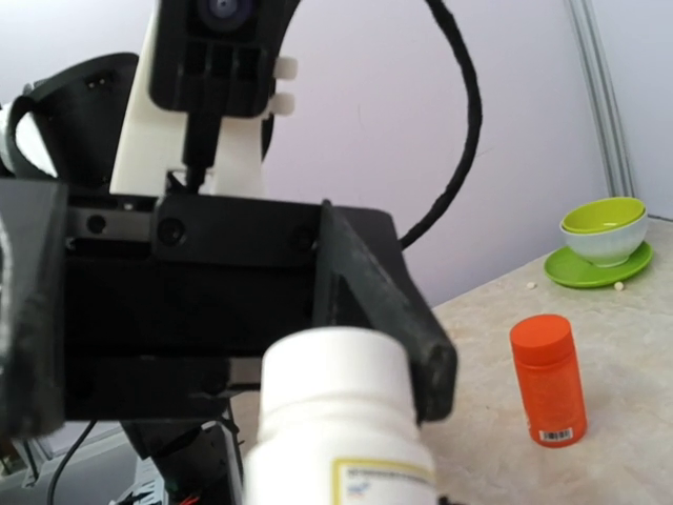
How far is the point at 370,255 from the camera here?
0.130 m

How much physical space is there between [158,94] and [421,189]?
66.9cm

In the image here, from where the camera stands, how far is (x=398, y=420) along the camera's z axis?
0.278ft

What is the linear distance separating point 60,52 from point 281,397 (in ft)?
2.196

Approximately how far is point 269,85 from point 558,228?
82.1cm

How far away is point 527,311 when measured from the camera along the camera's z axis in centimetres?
66.4

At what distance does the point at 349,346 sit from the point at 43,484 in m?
0.728

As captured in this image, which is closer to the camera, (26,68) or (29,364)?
(29,364)

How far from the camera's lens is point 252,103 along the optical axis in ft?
0.492

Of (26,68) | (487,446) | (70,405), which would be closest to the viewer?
(70,405)

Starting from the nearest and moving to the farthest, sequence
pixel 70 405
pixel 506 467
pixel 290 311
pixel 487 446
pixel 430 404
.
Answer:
1. pixel 430 404
2. pixel 70 405
3. pixel 290 311
4. pixel 506 467
5. pixel 487 446

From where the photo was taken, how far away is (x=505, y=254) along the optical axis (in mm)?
843

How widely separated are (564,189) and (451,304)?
0.977ft

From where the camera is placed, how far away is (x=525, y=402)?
1.434ft

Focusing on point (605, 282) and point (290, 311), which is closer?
point (290, 311)

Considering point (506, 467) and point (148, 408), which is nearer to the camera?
point (148, 408)

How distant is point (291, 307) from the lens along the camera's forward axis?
0.166 m

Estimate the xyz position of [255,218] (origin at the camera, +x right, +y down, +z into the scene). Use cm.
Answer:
(-2.2, -1.0, 15.4)

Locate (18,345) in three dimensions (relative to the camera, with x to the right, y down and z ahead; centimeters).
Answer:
(-4.5, 1.3, 7.1)

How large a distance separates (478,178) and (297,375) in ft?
2.512

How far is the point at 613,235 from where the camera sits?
634mm

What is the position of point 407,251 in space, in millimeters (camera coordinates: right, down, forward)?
(114, -1, 798)

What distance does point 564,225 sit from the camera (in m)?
0.710
